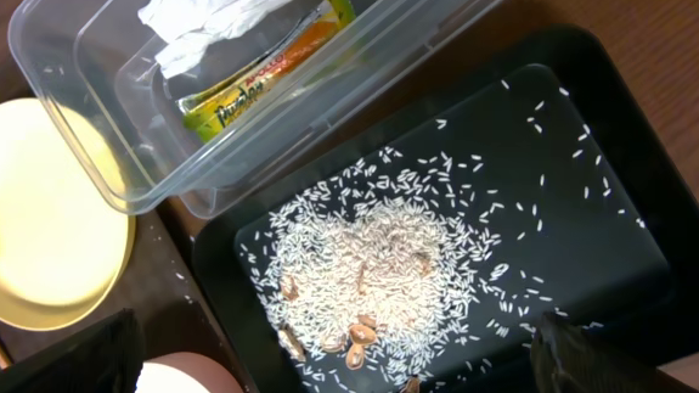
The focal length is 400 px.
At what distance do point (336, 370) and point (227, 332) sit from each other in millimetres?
82

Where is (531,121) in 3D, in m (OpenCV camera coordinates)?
(0.113, -0.047, 0.250)

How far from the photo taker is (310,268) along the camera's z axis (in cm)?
27.9

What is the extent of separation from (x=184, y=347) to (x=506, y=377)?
9.27 inches

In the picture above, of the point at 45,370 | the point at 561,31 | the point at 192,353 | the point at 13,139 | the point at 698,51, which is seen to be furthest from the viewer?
the point at 13,139

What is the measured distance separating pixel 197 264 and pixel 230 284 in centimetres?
3.3

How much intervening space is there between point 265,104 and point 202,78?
12.1 cm

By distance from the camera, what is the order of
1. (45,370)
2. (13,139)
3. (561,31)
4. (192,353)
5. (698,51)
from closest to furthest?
(45,370), (561,31), (698,51), (192,353), (13,139)

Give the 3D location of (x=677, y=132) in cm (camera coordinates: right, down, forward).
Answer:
(19.0, -3.7, 23.6)

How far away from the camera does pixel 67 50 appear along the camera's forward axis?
8.86 inches

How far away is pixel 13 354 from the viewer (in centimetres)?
33.3

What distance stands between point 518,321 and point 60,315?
35.2 cm

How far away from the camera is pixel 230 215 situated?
0.923 feet

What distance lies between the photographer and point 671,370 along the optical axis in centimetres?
24.0

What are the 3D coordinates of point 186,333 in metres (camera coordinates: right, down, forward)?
(-0.128, 0.107, 0.301)

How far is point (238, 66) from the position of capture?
0.272 meters

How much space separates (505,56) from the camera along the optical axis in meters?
0.231

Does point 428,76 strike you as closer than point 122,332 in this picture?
No

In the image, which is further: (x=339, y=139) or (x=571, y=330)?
(x=339, y=139)

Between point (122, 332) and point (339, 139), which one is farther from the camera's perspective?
point (339, 139)

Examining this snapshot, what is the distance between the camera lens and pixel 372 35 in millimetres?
188

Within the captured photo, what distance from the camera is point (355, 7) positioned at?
0.839 ft

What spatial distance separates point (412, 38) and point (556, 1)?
0.291 feet
